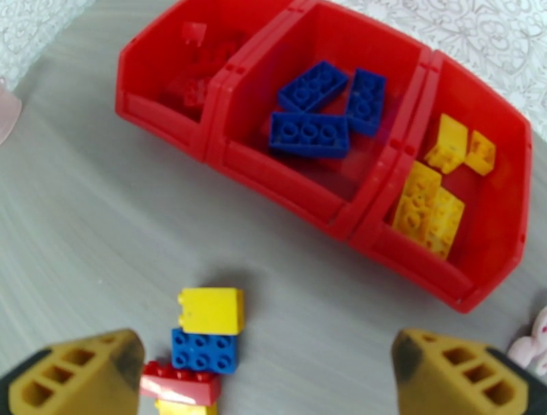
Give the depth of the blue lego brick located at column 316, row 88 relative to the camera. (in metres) 0.24 metres
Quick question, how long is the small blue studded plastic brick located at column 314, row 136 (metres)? 0.06 metres
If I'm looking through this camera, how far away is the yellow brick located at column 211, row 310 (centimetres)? 18 centimetres
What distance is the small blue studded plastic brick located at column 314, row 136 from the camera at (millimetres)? 222 millimetres
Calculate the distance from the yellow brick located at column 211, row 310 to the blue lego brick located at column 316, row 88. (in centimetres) 20 centimetres
